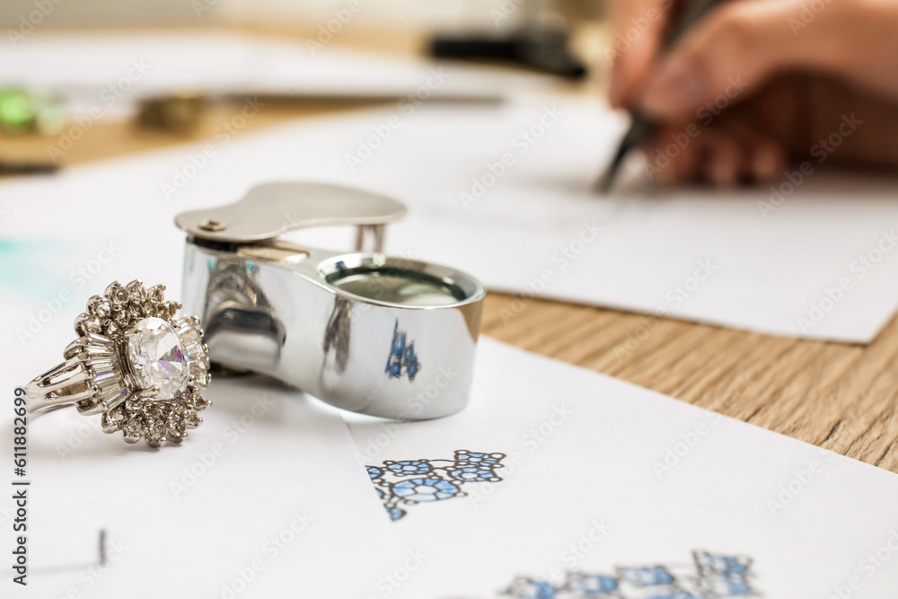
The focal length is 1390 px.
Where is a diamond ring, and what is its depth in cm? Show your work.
Location: (131, 366)
Opposite edges: (25, 388), (208, 361)
Size in pixels = sqrt((208 - 25)^2 + (388 - 361)^2) = 185 px
Actual size ≈ 2.2 cm
Distance = focal length * actual size / size in pixels = 1390 * 2.2 / 185 = 16.5 cm
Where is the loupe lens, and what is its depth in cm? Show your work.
Location: (399, 282)
Opposite edges: (320, 271), (481, 291)
Size in pixels = sqrt((481 - 320)^2 + (291 - 271)^2) = 162 px
Actual size ≈ 2.1 cm
Distance = focal length * actual size / size in pixels = 1390 * 2.1 / 162 = 18.0 cm
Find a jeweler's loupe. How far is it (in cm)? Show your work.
Location: (331, 302)
Opposite edges: (175, 221), (471, 372)
Size in pixels = sqrt((471 - 175)^2 + (372 - 221)^2) = 332 px
Actual size ≈ 4.2 cm
Distance = focal length * actual size / size in pixels = 1390 * 4.2 / 332 = 17.6 cm
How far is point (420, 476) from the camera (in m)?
0.16
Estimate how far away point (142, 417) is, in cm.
16.3
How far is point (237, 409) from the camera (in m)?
0.17
